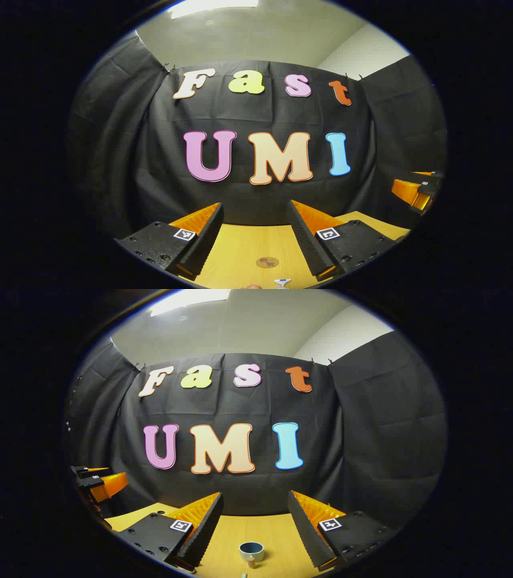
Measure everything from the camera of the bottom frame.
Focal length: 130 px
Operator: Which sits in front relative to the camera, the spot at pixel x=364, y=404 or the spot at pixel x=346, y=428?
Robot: the spot at pixel x=364, y=404
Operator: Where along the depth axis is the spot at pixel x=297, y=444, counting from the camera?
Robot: 0.764 metres
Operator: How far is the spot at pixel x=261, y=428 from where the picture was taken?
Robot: 0.764 metres
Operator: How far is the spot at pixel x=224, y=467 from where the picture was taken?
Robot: 0.684 metres
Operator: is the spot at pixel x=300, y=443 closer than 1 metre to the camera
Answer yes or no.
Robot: yes
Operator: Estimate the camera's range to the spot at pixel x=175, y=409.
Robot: 0.691 metres
